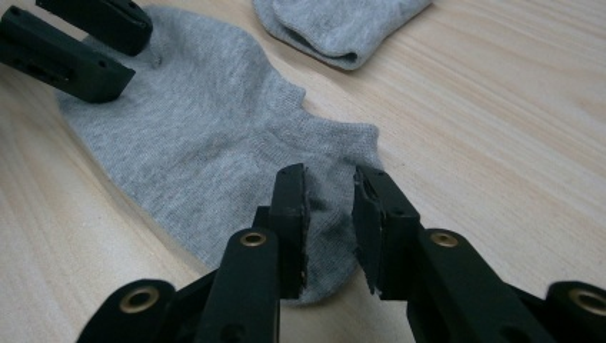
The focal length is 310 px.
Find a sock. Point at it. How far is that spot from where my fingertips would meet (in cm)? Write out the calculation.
Where the fingertips would meet: at (327, 189), depth ≈ 11.2 cm
Sock: at (207, 125), depth ≈ 11.5 cm
Ahead = object depth - fingertip depth = 11.5 - 11.2 = 0.3 cm
Right of the fingertips ≈ -4.4 cm
Down from the fingertips ≈ -2.4 cm
Distance = sqrt(ahead^2 + right^2 + down^2) = sqrt(0.3^2 + (-4.4)^2 + (-2.4)^2) = 5.0 cm
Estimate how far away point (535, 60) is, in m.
0.151
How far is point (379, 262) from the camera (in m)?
0.071
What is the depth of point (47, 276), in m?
0.107
